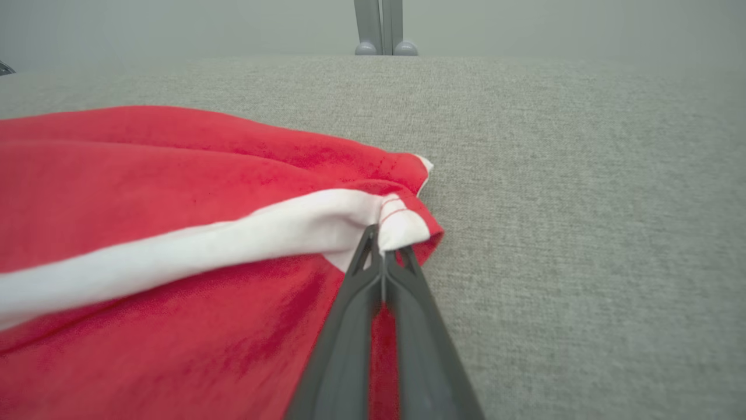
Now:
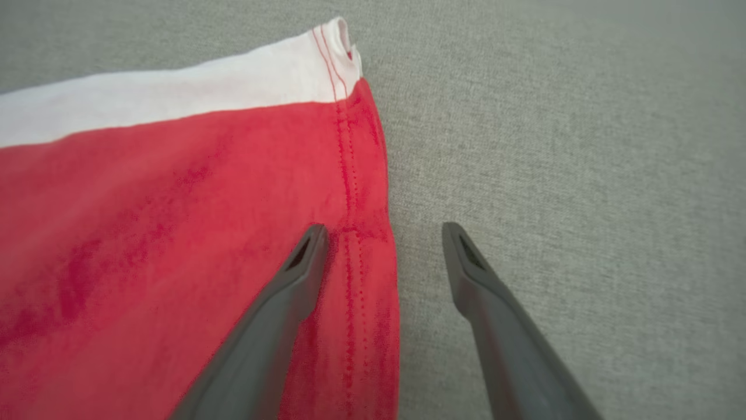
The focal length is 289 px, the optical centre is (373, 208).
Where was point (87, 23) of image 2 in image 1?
[178, 103]
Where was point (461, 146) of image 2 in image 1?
[534, 155]
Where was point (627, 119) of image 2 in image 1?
[675, 120]
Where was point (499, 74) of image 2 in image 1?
[545, 100]
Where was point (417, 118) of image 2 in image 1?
[485, 139]
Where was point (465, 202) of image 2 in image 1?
[555, 200]
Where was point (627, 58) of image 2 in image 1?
[651, 77]
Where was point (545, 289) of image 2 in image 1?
[669, 272]
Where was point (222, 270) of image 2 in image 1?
[333, 282]
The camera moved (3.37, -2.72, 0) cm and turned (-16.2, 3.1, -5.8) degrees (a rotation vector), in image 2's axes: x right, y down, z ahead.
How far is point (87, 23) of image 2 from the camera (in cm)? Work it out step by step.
In image 1: (178, 103)
Lens distortion: too large to triangulate
Depth ≈ 15.5 cm
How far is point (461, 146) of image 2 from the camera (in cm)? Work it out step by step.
In image 1: (534, 155)
Lens distortion: small
With the camera's turn undone = (534, 155) rotated by (16.2, -3.1, 5.8) degrees = (536, 84)
Parallax in x = 536 - 461 = 75 px
Pixels from centre = 536 - 373 = 163 px
Depth = (focal length × move right - pixels from centre × move ahead) / parallax = (289 × 3.37 - 163 × 0) / 75 = (973.93 - 0) / 75 = 973.93 / 75 = 13.0 cm
